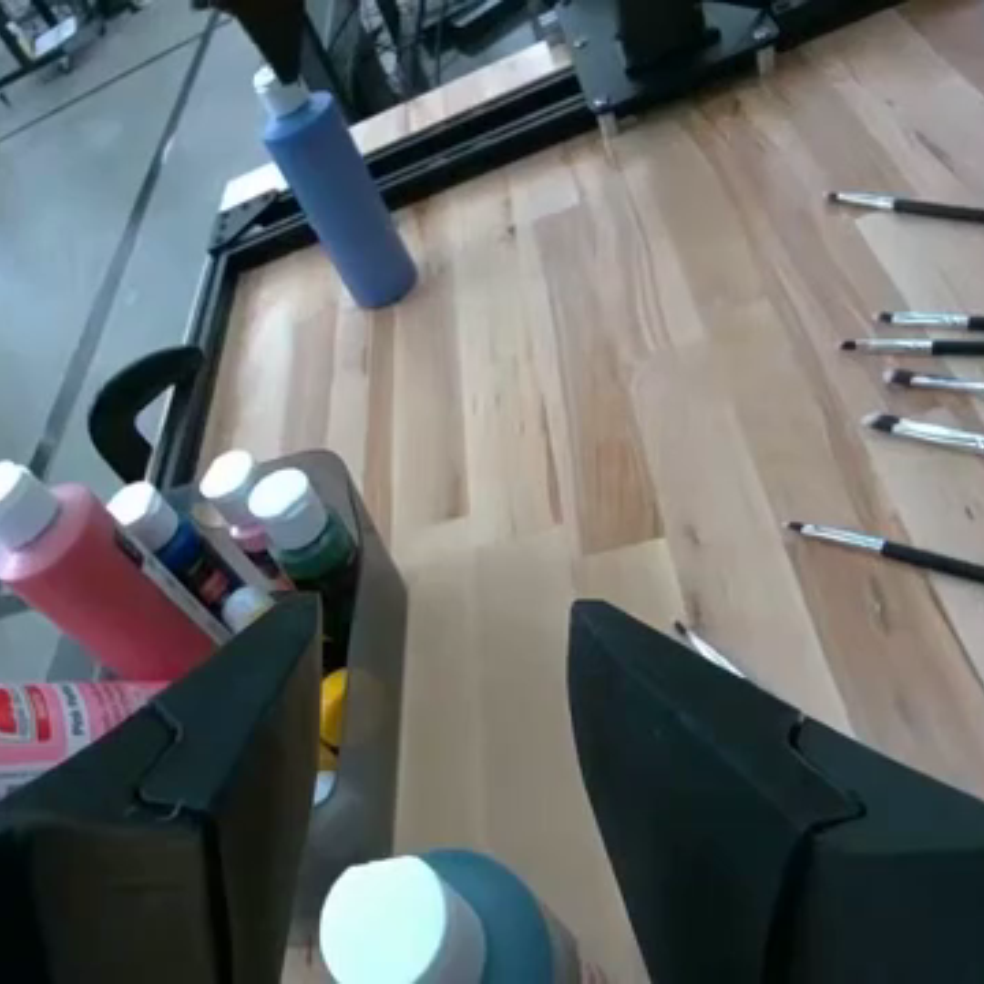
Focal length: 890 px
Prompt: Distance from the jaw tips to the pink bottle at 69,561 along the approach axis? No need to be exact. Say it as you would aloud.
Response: twenty-two centimetres

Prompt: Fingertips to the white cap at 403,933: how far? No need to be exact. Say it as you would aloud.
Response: eight centimetres

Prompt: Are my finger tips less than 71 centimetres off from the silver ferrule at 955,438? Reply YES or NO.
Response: YES

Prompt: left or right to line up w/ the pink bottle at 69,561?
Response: left

